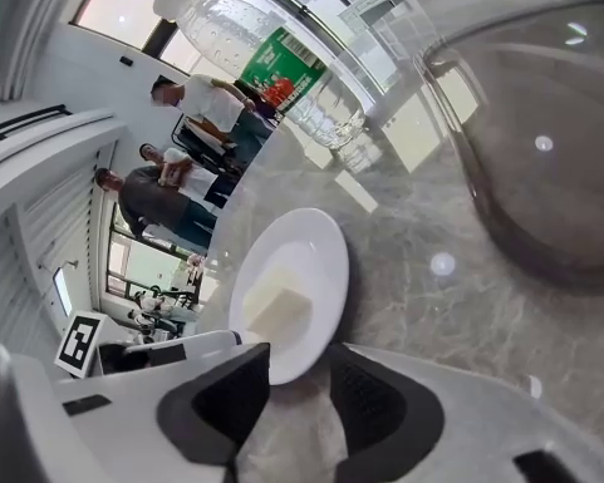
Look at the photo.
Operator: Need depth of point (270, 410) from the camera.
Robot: 121 millimeters.
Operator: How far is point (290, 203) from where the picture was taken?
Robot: 236 millimeters.
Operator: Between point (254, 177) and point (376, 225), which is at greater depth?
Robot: Point (254, 177).
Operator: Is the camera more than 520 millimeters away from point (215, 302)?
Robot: No.
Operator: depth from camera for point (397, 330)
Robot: 87 millimeters.
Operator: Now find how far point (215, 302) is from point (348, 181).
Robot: 294 millimeters.
